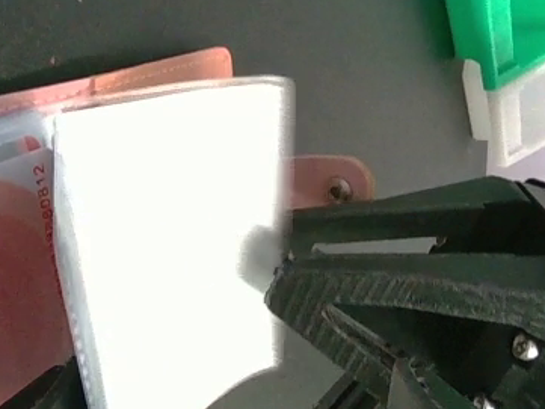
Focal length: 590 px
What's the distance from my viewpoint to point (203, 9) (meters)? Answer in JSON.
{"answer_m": 0.173}
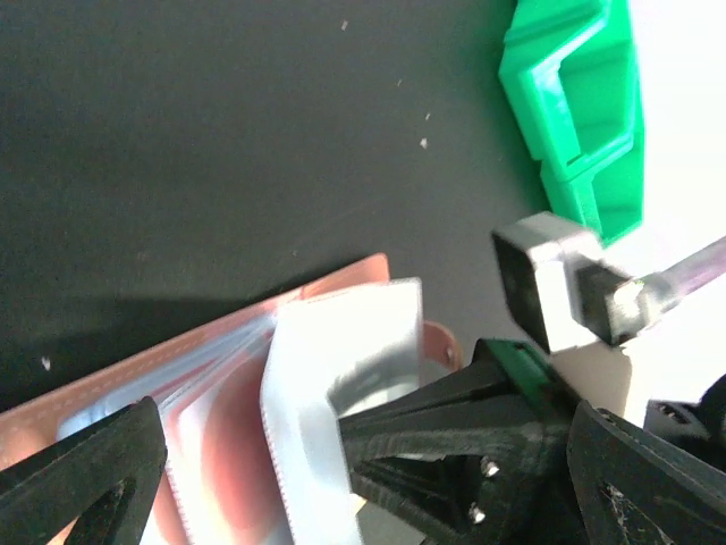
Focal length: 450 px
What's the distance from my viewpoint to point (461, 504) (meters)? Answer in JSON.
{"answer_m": 0.164}
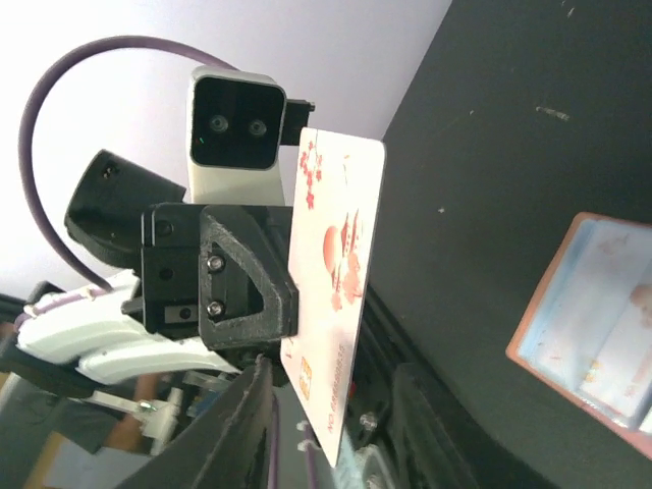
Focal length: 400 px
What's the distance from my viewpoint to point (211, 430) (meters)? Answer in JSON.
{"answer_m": 0.063}
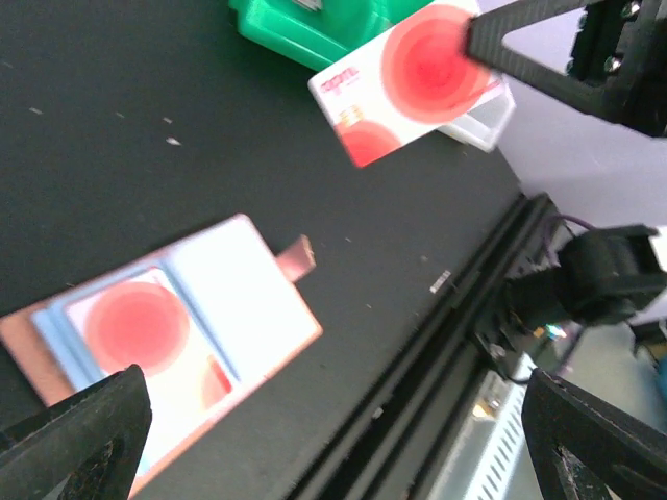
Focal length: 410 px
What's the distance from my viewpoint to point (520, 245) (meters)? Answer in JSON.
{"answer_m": 0.551}
